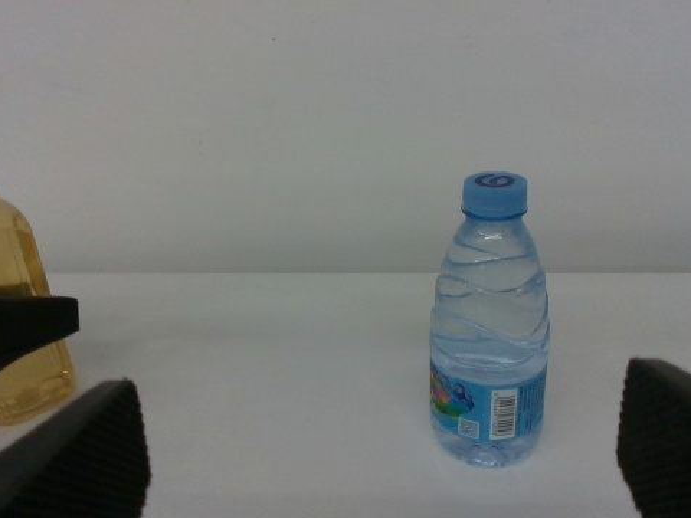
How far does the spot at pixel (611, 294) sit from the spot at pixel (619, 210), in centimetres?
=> 11.3 centimetres
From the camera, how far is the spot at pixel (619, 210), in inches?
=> 24.6 inches
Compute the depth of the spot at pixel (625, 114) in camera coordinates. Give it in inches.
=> 22.9 inches
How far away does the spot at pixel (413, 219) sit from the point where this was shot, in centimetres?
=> 64.9 centimetres
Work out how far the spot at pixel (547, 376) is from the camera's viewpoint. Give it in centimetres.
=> 45.4 centimetres
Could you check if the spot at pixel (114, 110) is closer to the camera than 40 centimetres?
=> no
